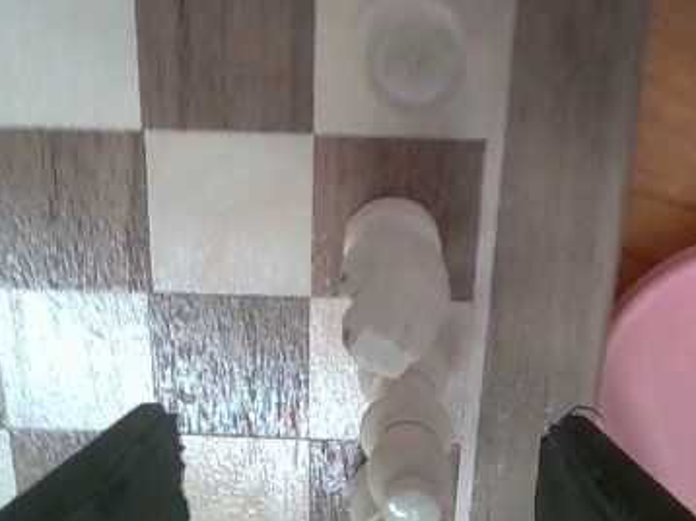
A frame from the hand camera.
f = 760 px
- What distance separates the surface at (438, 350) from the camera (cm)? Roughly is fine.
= 14
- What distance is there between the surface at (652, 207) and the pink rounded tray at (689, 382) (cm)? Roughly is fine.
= 4
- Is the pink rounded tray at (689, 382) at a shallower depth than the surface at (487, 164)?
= no
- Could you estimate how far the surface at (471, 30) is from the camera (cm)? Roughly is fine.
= 12
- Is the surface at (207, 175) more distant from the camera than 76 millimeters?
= yes
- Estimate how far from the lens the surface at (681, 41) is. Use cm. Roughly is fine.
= 15
